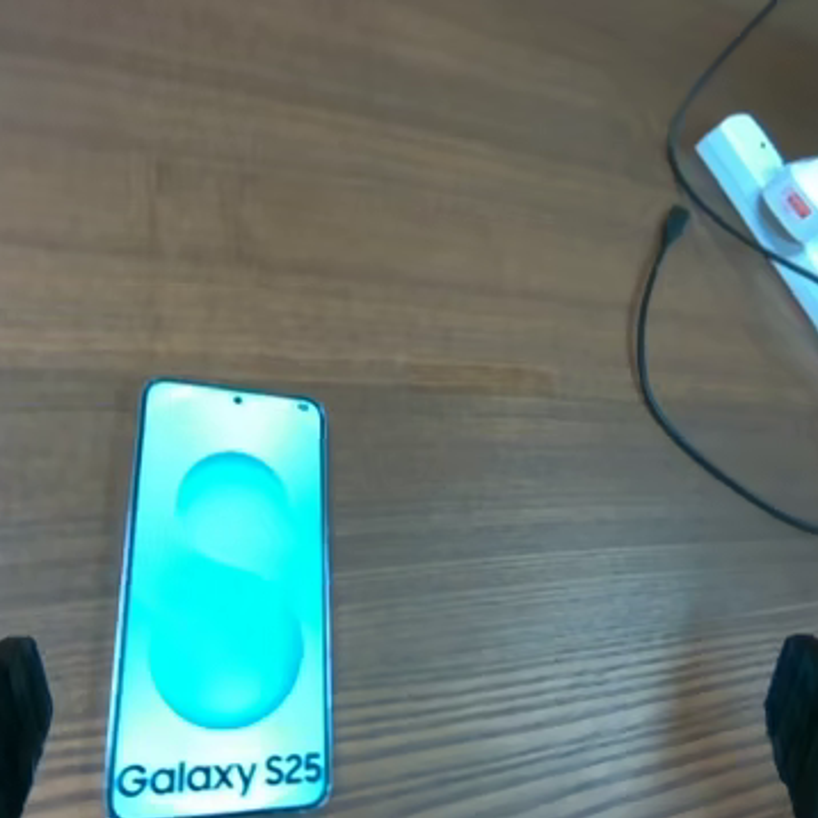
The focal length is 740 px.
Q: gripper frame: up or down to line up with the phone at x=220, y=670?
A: down
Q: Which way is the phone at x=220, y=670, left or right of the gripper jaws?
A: left
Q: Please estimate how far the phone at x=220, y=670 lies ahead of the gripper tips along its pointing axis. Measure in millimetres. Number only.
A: 108
